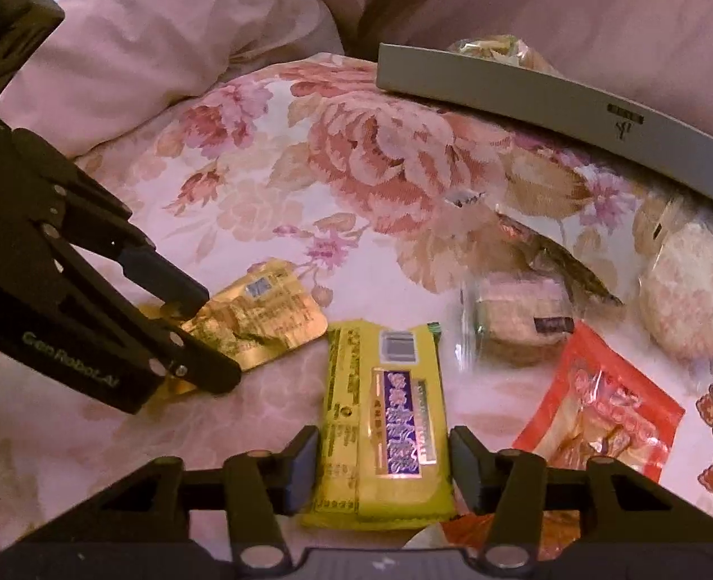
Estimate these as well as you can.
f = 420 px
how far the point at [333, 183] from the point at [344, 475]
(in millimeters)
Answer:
214
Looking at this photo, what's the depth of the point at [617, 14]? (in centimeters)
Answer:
36.0
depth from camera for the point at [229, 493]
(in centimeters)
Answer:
7.1
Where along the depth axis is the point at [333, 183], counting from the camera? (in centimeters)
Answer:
28.7
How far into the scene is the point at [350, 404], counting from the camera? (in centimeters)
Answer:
14.0
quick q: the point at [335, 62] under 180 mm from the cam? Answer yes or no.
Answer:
No.
